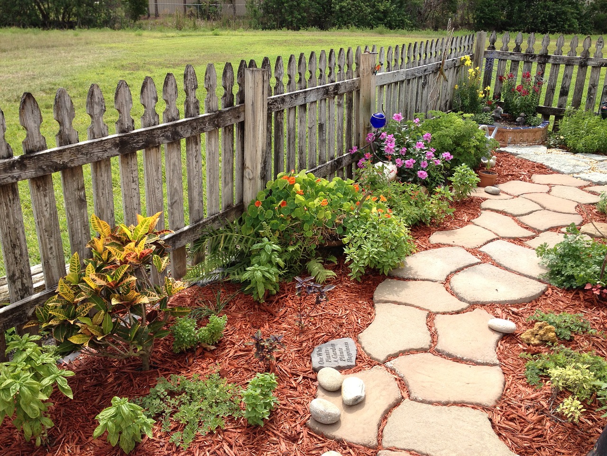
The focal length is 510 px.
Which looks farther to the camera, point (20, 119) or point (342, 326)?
point (342, 326)

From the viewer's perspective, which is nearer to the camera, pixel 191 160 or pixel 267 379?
pixel 267 379

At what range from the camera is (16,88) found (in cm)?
979

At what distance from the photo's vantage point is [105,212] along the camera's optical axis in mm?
3068

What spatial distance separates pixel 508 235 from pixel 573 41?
5032mm

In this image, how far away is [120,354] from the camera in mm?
2773

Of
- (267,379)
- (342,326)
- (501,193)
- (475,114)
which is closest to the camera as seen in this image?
(267,379)

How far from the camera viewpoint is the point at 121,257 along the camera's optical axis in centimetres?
264

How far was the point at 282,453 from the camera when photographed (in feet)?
7.72

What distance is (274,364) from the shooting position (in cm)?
289

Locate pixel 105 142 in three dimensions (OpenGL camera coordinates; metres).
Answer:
(-1.11, 0.48, -2.86)

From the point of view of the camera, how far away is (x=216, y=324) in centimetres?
301

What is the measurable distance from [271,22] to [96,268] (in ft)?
88.2

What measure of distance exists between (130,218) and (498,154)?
5507 millimetres

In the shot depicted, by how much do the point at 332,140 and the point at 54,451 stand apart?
3721 mm

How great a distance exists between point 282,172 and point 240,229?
61 cm

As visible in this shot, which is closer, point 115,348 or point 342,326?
point 115,348

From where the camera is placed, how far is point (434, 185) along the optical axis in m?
5.29

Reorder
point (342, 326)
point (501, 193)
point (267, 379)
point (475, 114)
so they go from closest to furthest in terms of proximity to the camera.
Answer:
point (267, 379), point (342, 326), point (501, 193), point (475, 114)

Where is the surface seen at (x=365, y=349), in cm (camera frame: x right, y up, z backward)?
(37, -72, -305)

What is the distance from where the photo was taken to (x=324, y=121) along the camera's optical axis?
4945mm

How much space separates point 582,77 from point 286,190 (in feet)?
20.6

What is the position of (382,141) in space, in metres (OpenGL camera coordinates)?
(0.87, 0.94, -5.57)
